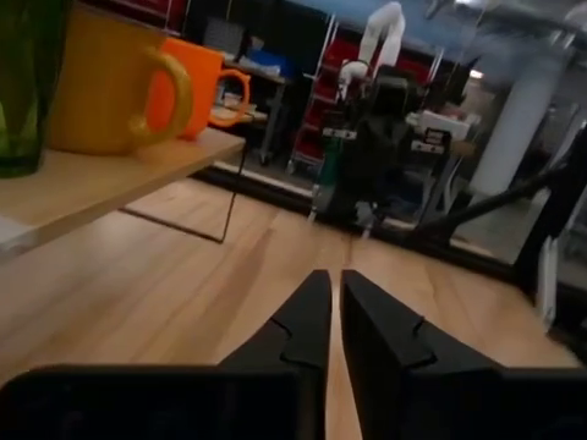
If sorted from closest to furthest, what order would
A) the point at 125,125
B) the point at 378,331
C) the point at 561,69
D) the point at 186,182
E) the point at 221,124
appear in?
1. the point at 378,331
2. the point at 125,125
3. the point at 221,124
4. the point at 186,182
5. the point at 561,69

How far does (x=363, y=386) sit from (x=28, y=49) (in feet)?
0.737

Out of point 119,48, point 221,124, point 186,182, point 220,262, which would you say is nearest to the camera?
point 119,48

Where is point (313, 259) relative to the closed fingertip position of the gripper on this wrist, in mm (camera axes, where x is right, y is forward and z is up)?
(17, 487, -40)

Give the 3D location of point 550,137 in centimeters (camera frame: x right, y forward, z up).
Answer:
(310.3, 465.0, 99.4)

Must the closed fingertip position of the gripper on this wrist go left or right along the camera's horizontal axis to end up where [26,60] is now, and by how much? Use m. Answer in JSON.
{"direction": "left", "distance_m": 0.149}

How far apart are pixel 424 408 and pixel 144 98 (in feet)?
0.983

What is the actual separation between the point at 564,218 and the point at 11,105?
796 millimetres

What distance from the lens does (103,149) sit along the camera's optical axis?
291mm

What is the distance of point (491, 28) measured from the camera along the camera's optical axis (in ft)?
14.896

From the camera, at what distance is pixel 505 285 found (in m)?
0.730

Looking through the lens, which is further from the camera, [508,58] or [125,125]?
[508,58]

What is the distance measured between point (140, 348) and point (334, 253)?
1.207 ft

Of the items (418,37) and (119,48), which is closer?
(119,48)

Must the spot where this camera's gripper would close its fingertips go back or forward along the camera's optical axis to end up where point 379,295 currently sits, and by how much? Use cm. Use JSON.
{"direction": "back", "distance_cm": 2.2}

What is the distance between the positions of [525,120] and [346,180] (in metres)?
4.889

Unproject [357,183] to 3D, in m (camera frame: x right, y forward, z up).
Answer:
(0.119, 0.730, 0.066)

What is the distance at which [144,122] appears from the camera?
0.300 meters

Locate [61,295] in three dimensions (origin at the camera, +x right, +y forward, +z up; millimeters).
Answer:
(-212, 366, -69)

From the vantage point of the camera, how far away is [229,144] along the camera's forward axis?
0.453 m

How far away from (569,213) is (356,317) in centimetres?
76.8

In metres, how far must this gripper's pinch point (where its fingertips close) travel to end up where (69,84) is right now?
0.245

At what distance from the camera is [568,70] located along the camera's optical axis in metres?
4.499

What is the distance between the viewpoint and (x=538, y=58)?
4519 millimetres

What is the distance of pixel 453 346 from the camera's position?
0.064 m

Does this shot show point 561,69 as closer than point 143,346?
No

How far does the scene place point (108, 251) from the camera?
455 millimetres
